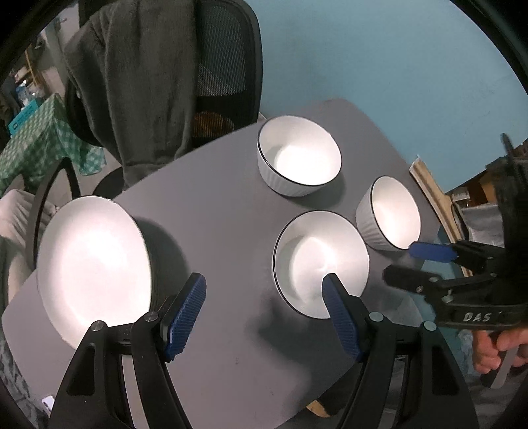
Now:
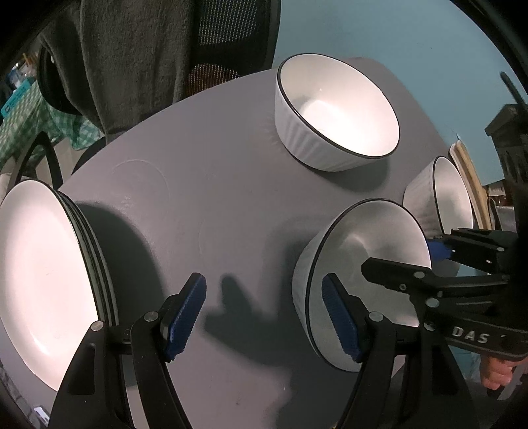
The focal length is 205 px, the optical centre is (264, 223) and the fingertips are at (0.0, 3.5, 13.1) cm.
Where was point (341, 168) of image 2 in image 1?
[302, 194]
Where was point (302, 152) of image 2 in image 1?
[275, 186]
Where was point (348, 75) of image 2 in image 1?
[309, 126]
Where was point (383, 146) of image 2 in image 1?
[330, 175]
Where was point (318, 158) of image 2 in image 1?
[284, 189]
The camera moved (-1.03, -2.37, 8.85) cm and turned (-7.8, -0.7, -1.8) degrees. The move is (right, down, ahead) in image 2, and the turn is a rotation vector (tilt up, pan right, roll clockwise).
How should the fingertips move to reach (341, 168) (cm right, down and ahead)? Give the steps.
Same point in image 1: (302, 194)
Lens distortion: too large to triangulate
Depth ≈ 15.3 cm
Right of the camera ≈ 6.3 cm
Down from the camera ≈ -4.4 cm
Offset = (right, down, depth) − fingertips = (6.3, -4.4, 15.3) − (0.0, 3.5, 13.1) = (6.3, -7.9, 2.2) cm
Is that point where the fingertips would close? no
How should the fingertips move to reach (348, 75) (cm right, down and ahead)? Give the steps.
Same point in image 1: (309, 126)
Lens distortion: too large to triangulate
Depth ≈ 14.1 cm
Right of the camera ≈ 7.9 cm
Down from the camera ≈ -13.8 cm
Offset = (right, down, depth) − fingertips = (7.9, -13.8, 14.1) − (0.0, 3.5, 13.1) = (7.9, -17.3, 1.0) cm
Is that point where the fingertips would close? no
